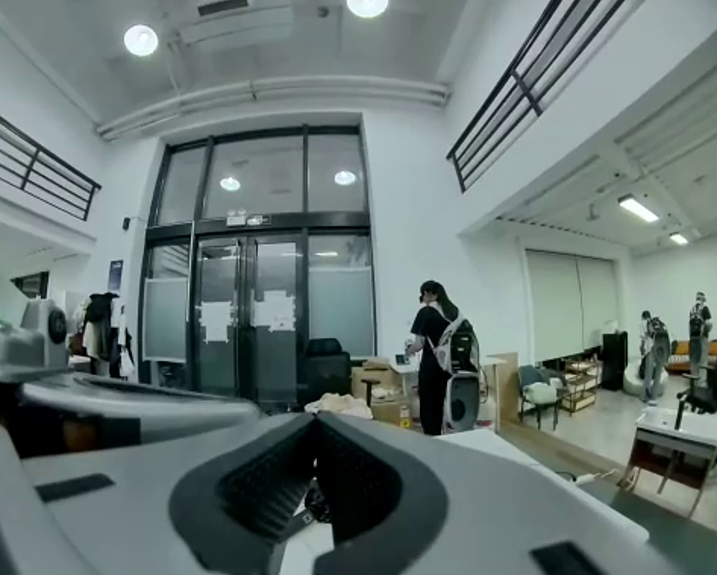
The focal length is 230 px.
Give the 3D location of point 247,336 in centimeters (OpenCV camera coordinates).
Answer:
(-145.5, 64.1, 274.1)

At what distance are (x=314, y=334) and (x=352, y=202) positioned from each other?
198.1 centimetres

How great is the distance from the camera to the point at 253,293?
285.1 centimetres

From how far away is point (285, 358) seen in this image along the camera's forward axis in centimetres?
277.2

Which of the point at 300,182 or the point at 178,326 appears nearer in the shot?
the point at 178,326

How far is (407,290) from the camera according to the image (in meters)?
2.911

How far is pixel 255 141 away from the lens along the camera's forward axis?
128.38 inches

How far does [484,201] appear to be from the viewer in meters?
2.550

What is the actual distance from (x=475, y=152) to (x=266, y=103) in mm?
3300

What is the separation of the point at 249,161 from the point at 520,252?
4.496 metres

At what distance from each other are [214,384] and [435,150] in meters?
4.784

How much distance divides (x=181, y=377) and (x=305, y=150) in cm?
396.9

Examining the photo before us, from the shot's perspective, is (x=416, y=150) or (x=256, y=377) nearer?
(x=256, y=377)

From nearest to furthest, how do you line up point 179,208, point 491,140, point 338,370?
1. point 338,370
2. point 491,140
3. point 179,208

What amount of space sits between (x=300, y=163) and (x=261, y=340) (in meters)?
2.760

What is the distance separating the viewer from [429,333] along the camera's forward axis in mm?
1825

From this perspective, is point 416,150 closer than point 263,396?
No

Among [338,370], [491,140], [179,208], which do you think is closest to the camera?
[338,370]

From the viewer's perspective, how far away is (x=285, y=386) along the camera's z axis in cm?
271.2

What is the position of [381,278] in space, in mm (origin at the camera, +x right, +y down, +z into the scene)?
(287, -116, 2889)

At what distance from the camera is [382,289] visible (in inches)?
112.99

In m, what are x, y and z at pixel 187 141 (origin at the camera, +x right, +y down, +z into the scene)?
(-2.929, -2.691, 3.003)

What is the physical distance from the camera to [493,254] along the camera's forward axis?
10.402ft
